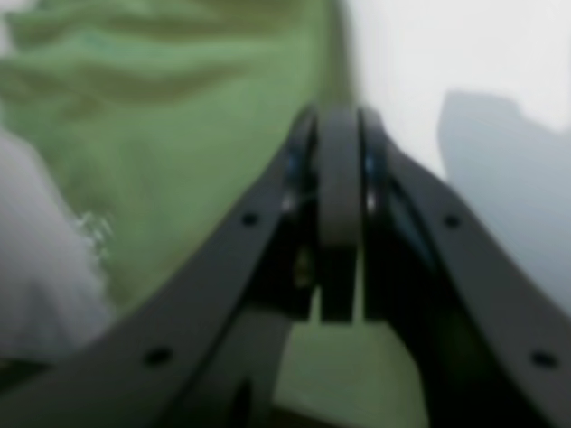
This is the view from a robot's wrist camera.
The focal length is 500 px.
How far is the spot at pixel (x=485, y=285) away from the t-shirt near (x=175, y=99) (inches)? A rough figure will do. about 9 in
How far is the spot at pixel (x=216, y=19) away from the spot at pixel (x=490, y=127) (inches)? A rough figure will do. about 5 in
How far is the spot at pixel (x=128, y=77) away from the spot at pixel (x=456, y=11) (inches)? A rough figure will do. about 7 in
